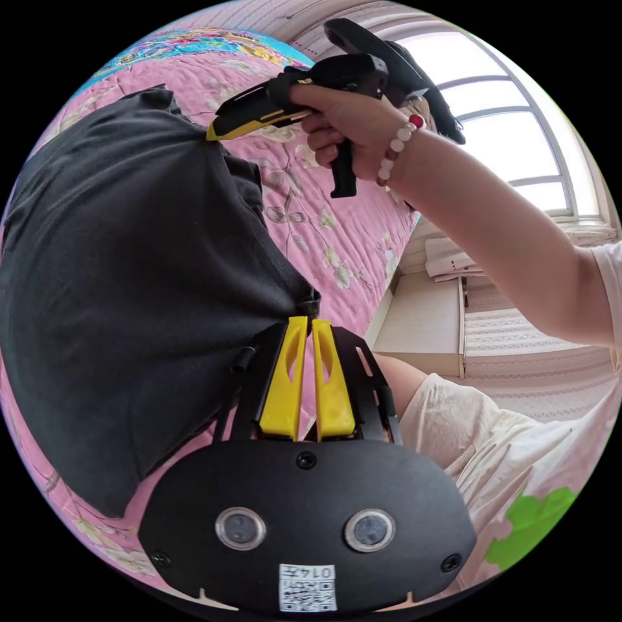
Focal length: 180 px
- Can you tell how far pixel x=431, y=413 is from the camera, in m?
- around 0.27 m
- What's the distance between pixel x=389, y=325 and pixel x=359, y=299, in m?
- around 1.25 m
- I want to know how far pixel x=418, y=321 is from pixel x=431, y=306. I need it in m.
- around 0.18 m
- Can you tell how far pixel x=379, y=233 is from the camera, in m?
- around 0.37 m
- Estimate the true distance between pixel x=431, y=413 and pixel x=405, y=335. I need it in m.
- around 1.08 m
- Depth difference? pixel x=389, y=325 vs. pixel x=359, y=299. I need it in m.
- around 1.13 m
